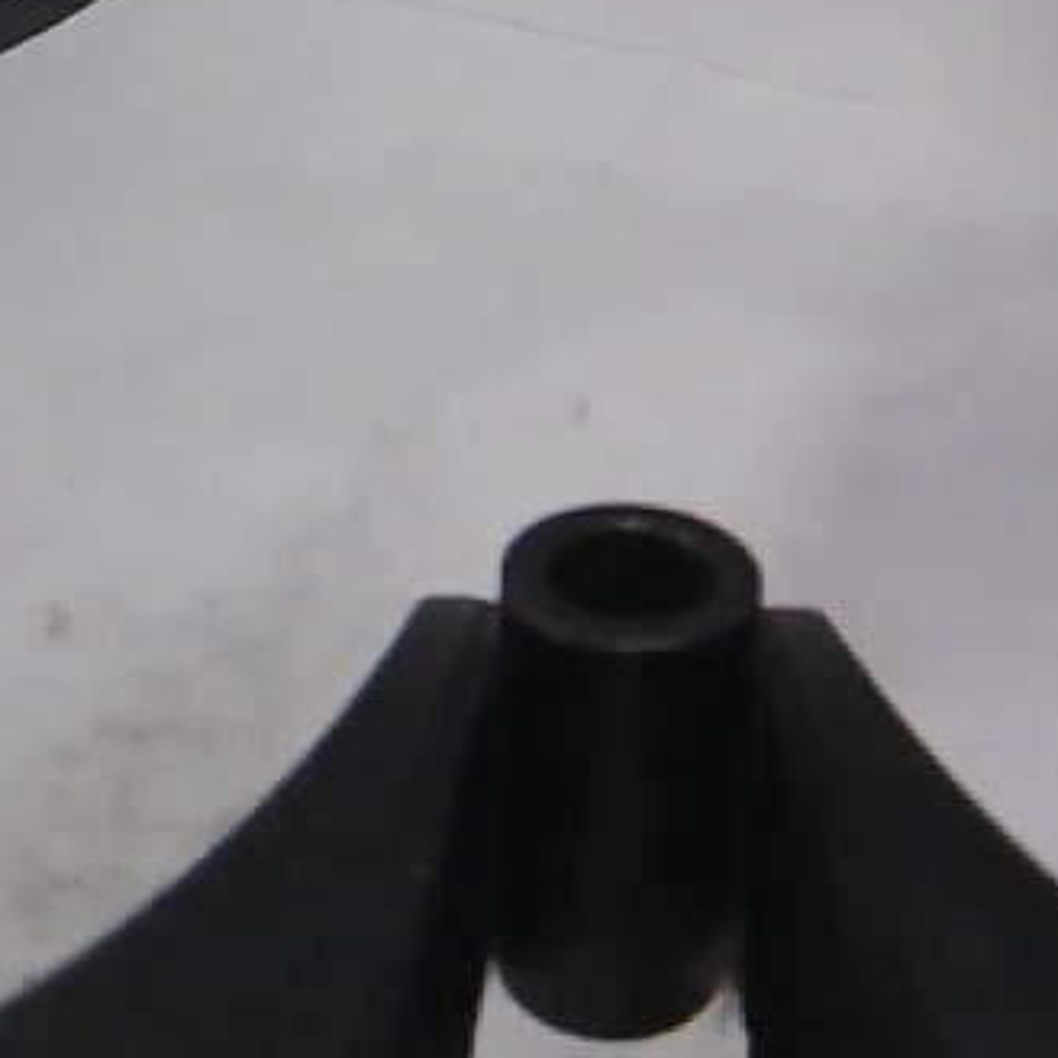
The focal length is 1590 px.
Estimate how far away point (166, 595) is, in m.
0.428
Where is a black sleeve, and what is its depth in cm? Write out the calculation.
Position in the image: (624, 772)
Endpoints: (600, 1040), (635, 509)
Size in the image = √((635 - 600)² + (1040 - 509)²) = 532 px
True size ≈ 3.7 cm
Depth = focal length × true size / size in the image = 1590 × 3.7 / 532 = 11.1 cm
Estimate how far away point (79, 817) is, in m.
0.363
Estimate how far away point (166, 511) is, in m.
0.459
